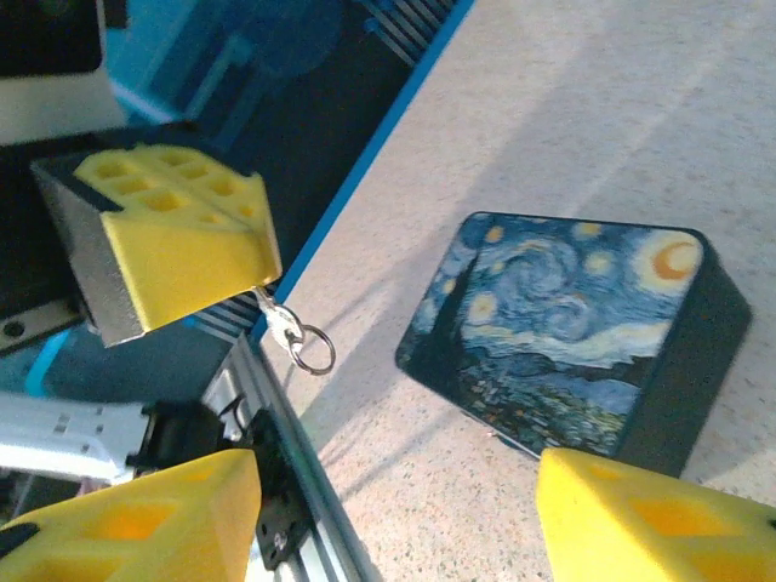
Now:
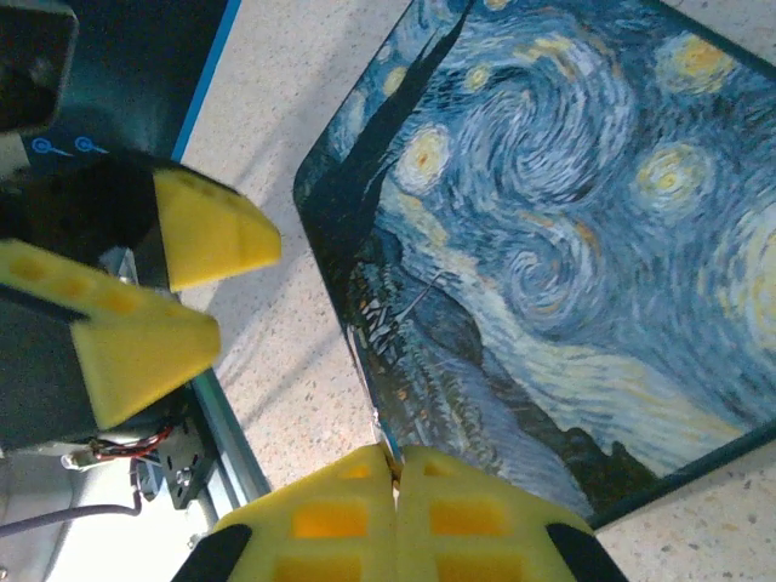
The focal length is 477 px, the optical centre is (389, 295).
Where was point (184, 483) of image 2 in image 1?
[280, 546]
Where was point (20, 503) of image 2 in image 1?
hidden
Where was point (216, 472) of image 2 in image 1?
[310, 538]
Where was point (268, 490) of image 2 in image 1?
[362, 552]
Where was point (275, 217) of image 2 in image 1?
[385, 336]
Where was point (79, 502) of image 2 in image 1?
hidden
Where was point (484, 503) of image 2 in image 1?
on the gripper
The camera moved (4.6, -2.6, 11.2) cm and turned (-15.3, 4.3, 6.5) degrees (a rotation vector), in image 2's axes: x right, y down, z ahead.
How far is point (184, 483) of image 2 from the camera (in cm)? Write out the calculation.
In image 1: (280, 546)
Lens distortion: small
With the camera's turn undone = (280, 546) rotated by (15.3, -4.3, -6.5) degrees = (274, 415)
Shift in x = 274 - 184 = 90 px
Pixels from centre = 274 - 389 = -115 px
Depth = (focal length * move right - pixels from centre * move ahead) / shift = (477 * 4.6 - (-115) * 11.2) / 90 = (2194.2 - (-1288)) / 90 = 3482.2 / 90 = 38.7 cm
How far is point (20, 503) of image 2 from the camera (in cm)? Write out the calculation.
In image 1: hidden, so can't triangulate
Depth by eye ~ 59.2 cm
